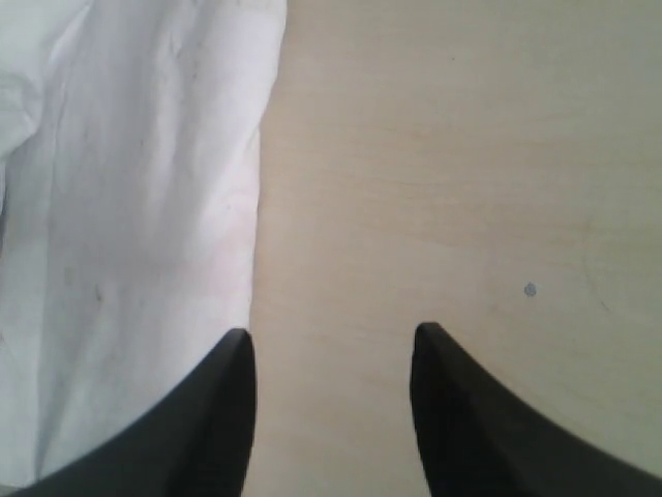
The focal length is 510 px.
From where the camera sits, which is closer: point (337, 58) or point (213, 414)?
point (213, 414)

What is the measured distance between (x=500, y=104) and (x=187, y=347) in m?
0.197

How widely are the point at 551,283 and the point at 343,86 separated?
119 mm

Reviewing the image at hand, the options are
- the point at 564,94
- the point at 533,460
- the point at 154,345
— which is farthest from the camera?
the point at 154,345

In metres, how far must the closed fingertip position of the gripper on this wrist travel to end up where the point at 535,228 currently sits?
0.100

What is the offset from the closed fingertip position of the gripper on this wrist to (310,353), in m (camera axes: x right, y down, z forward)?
(-0.010, 0.025, 0.117)

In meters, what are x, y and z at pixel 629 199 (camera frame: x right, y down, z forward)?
(0.097, -0.009, 0.167)

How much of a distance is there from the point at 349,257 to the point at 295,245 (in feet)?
0.098

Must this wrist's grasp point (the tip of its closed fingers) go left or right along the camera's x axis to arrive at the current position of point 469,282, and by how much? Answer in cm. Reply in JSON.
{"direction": "right", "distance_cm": 5.2}

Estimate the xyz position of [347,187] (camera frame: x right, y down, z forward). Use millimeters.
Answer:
(8, -17, 224)

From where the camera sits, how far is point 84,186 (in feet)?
1.030

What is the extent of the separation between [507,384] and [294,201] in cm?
11.9

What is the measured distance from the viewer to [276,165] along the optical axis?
24.6 cm

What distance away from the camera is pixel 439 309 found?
0.661 ft

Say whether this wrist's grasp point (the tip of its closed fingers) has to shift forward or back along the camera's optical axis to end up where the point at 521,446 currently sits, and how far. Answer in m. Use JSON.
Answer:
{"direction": "back", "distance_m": 0.050}

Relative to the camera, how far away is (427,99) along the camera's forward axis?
0.205m

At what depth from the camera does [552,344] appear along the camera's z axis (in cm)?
17.8

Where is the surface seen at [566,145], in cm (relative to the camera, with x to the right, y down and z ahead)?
(8.2, -2.8, 17.8)

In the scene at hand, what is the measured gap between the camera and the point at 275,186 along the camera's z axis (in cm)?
24.6

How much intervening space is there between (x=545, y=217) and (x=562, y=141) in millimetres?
27

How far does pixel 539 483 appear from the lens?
6.1cm

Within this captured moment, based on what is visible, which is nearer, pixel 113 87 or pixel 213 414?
pixel 213 414

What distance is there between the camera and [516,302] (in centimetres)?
18.5

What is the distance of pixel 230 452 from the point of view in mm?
96

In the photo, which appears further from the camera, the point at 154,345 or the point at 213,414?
the point at 154,345

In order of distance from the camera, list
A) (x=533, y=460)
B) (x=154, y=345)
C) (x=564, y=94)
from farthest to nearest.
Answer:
(x=154, y=345)
(x=564, y=94)
(x=533, y=460)

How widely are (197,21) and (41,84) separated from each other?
132 mm
